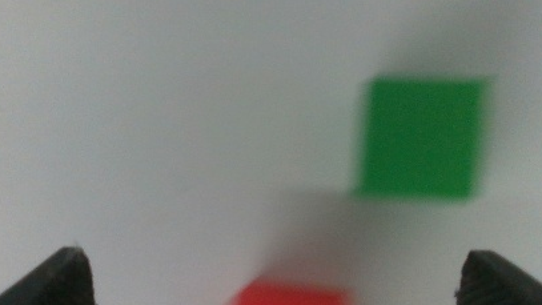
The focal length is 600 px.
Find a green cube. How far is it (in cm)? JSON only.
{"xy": [422, 112], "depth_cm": 27.5}
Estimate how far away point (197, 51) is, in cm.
32.1
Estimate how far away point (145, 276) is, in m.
0.31
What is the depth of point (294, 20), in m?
0.32
